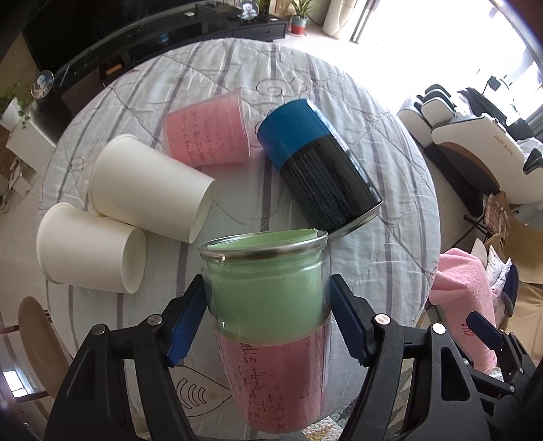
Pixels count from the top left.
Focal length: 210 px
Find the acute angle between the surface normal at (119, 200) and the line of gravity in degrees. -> 43 degrees
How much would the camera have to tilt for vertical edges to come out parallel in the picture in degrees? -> 73 degrees
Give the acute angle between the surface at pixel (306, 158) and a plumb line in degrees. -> 50 degrees
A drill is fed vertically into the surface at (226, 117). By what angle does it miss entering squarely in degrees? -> 25 degrees
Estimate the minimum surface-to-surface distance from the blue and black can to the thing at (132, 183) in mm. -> 51 mm
